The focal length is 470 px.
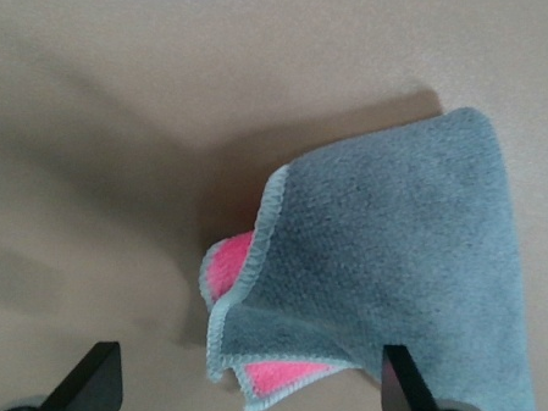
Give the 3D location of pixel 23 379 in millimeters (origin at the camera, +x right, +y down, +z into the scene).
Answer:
(-93, 65, 179)

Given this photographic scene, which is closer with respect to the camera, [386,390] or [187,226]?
[386,390]

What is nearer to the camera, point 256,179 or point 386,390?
point 386,390

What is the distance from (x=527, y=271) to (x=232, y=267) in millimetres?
141

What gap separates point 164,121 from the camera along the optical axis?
5.91 inches

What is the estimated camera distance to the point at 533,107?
17.7cm

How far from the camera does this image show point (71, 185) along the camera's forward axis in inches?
6.01

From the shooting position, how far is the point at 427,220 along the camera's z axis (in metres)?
0.158

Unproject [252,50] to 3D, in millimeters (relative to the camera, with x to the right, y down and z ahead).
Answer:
(-7, -49, 147)

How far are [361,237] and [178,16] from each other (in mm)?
89

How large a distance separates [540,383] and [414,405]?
17.8 centimetres

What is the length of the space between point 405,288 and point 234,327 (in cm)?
6.0

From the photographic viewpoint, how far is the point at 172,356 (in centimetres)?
18.9

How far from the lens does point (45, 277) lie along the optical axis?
16.4cm

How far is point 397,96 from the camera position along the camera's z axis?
0.164 metres

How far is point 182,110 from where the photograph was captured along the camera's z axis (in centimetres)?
15.0

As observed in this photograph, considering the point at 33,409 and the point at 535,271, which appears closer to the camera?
the point at 33,409
